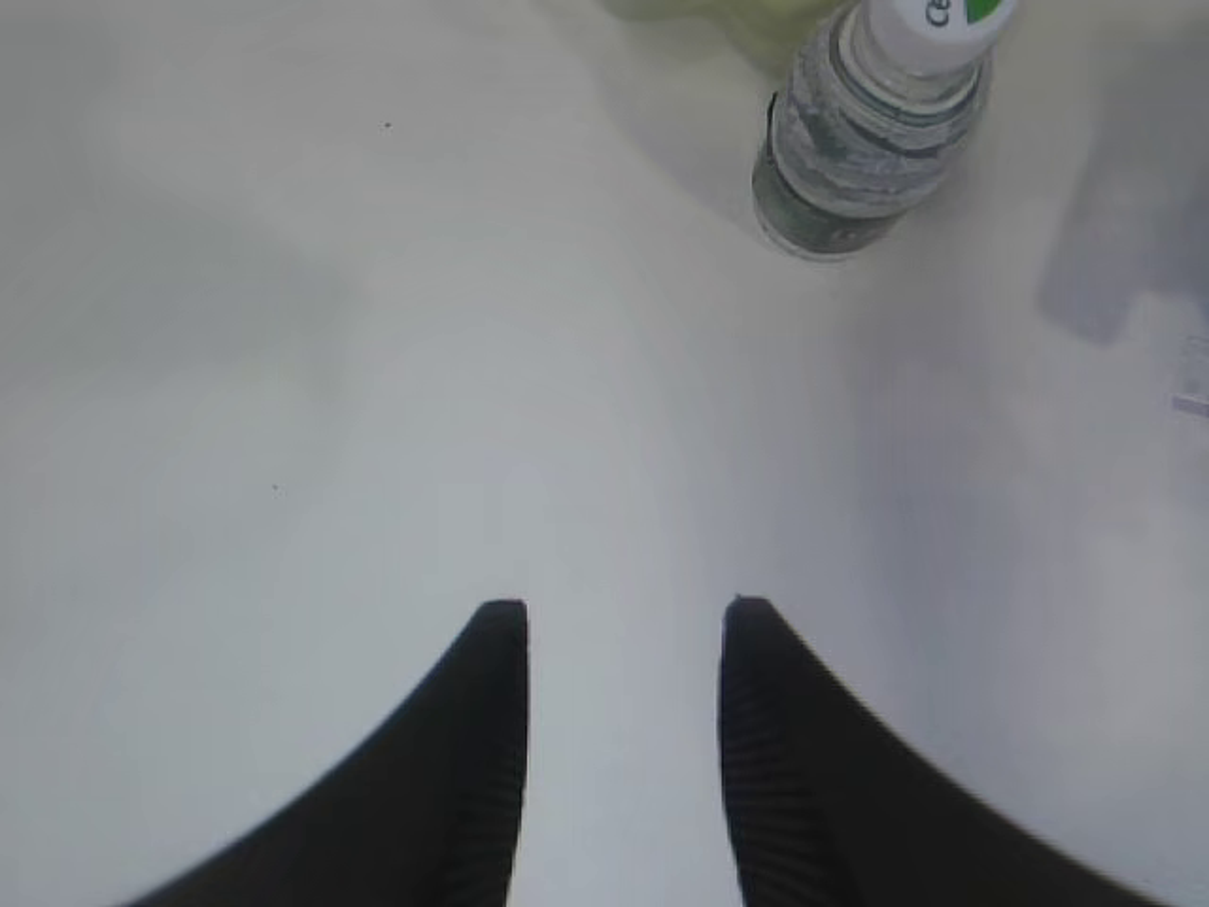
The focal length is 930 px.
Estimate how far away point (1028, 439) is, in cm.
37.8
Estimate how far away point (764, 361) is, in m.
0.387
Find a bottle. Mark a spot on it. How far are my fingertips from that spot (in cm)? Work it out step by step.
Where the fingertips would meet: pixel (626, 696), depth ≈ 12.0 cm
Bottle: pixel (875, 114), depth ≈ 25.1 cm
Ahead = object depth - fingertip depth = 25.1 - 12.0 = 13.1 cm
Right of the fingertips ≈ 7.0 cm
Down from the fingertips ≈ -11.8 cm
Distance = √(ahead² + right² + down²) = √(13.1² + 7.0² + (-11.8)²) = 19.0 cm
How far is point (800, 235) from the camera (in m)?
0.349
